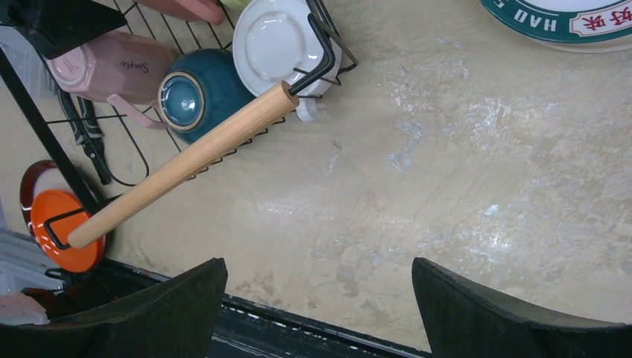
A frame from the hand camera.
Estimate from the photo: is the teal bowl @ <203, 95> within 4 in of the gripper's fingertips in a straight line? Return JSON. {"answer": false}
which direction should the gripper slide sideways so it gets closer to the pink mug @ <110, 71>? Return JSON. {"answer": "left"}
